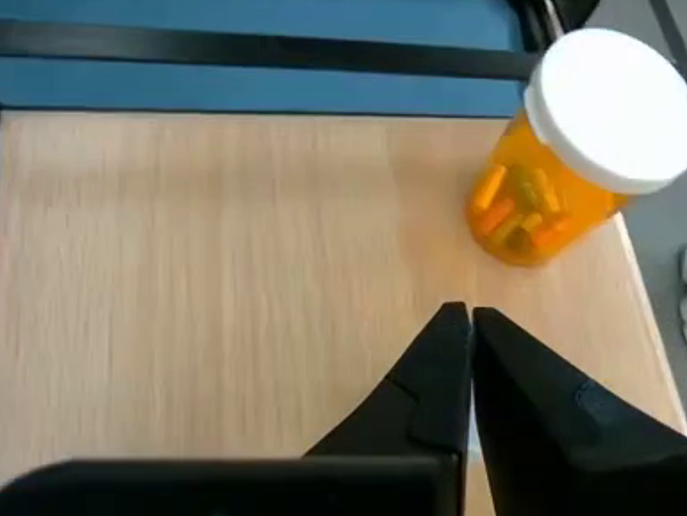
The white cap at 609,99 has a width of 44 millimetres.
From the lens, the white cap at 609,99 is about 143 millimetres away.
